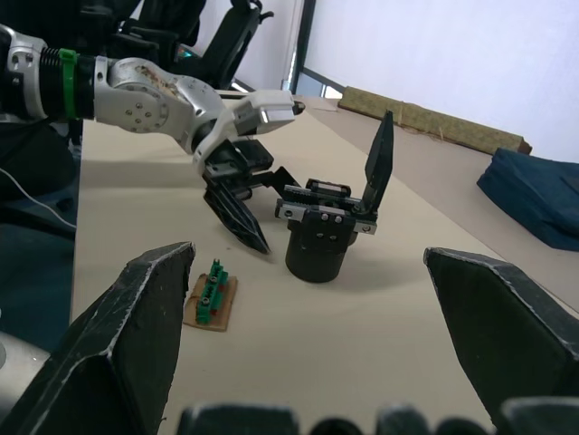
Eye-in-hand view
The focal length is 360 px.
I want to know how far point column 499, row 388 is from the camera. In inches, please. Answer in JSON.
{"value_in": 2.9}

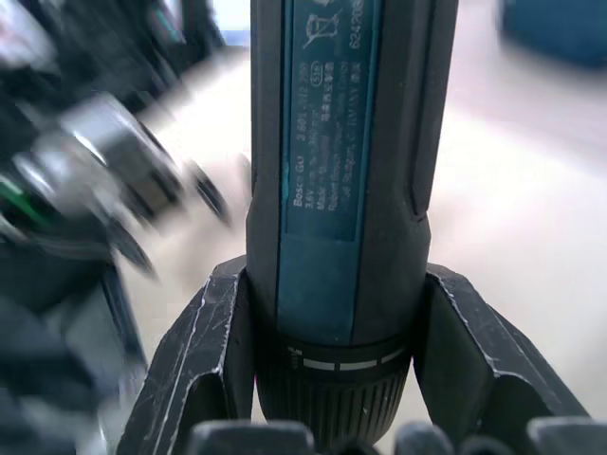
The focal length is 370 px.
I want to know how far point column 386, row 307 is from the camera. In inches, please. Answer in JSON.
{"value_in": 2.7}

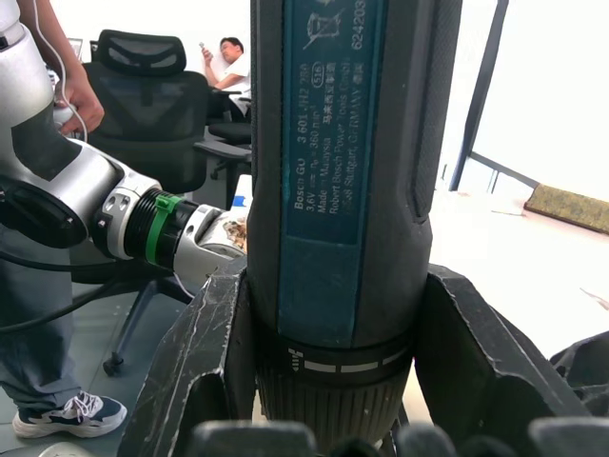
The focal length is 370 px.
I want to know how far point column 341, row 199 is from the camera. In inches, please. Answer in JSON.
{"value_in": 2.4}

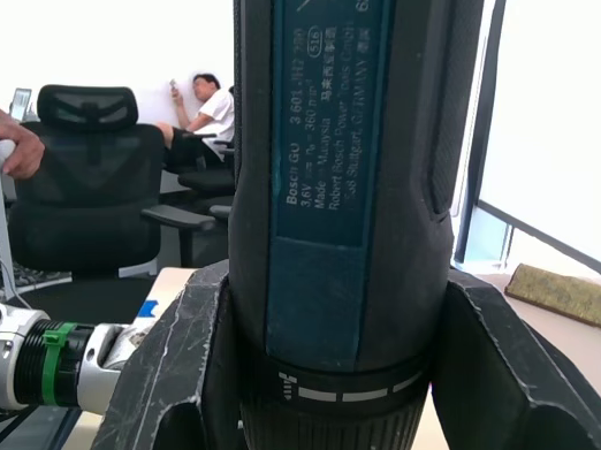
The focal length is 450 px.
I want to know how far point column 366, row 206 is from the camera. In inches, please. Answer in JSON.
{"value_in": 2.4}

